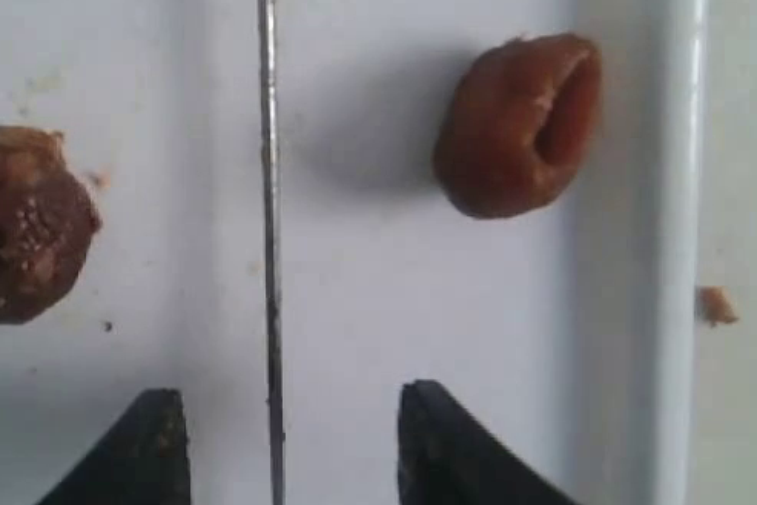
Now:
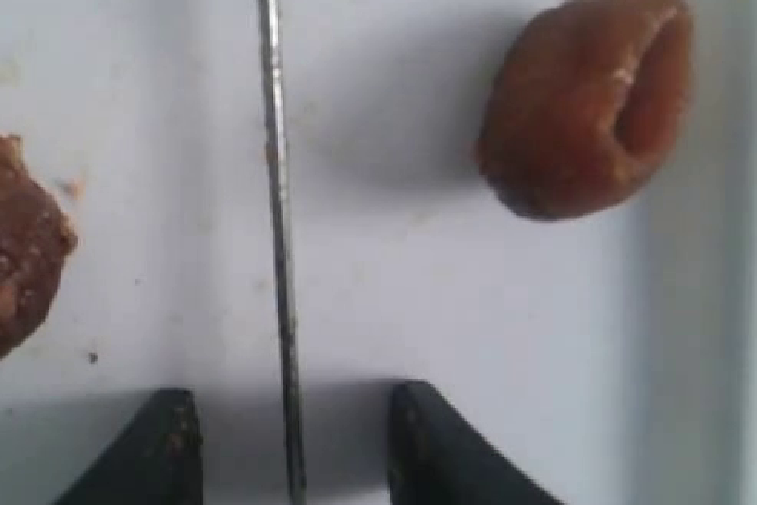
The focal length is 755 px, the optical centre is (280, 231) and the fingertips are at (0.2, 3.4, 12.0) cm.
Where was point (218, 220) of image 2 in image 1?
[220, 212]
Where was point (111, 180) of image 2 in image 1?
[132, 175]
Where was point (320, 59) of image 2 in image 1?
[309, 82]
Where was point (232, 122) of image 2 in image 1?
[234, 130]
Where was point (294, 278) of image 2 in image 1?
[280, 260]
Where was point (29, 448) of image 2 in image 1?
[52, 404]
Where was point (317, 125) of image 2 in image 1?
[303, 134]
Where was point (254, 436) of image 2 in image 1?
[243, 398]
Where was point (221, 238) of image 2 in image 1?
[221, 227]
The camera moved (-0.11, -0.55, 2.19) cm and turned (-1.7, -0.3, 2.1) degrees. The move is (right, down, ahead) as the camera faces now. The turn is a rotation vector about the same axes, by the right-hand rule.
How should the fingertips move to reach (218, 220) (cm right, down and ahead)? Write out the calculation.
Same point in image 1: (220, 212)
Lens distortion: small
With the camera's turn undone = (220, 212) rotated by (1.7, 0.3, -2.1) degrees = (223, 192)
Parallax in y = 192 - 220 = -28 px
Pixels from centre = 192 - 231 = -39 px
Depth = (focal length * move down - pixels from centre * move ahead) / parallax = (755 * (-0.55) - (-39) * 2.19) / (-28) = (-415.25 - (-85.41)) / (-28) = -329.84 / (-28) = 11.8 cm
Right of the camera = (x - centre x) * depth / focal length = (218 - 280) * 11.8 / 755 = -1.0 cm
Down from the camera = (y - centre y) * depth / focal length = (220 - 231) * 11.8 / 755 = -0.2 cm
From the fingertips = (right, down, depth) - fingertips = (-1.0, -0.2, 11.8) - (0.2, 3.4, 12.0) = (-1.2, -3.6, -0.2) cm
If I closed now, would that point be between the fingertips? no
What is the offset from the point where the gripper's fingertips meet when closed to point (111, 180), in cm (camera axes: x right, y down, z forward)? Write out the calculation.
Same point in image 1: (132, 175)
Lens distortion: small
With the camera's turn undone = (132, 175) rotated by (1.7, 0.3, -2.1) degrees = (133, 158)
Parallax in x = 133 - 111 = 22 px
Pixels from centre = 133 - 280 = -147 px
Depth = (focal length * move right - pixels from centre * move ahead) / parallax = (755 * (-0.11) - (-147) * 2.19) / 22 = (-83.05 - (-321.93)) / 22 = 238.88 / 22 = 10.9 cm
Right of the camera = (x - centre x) * depth / focal length = (111 - 280) * 10.9 / 755 = -2.4 cm
Down from the camera = (y - centre y) * depth / focal length = (180 - 231) * 10.9 / 755 = -0.7 cm
From the fingertips = (right, down, depth) - fingertips = (-2.4, -0.7, 10.9) - (0.2, 3.4, 12.0) = (-2.6, -4.1, -1.1) cm
If I closed now, would that point be between the fingertips? no
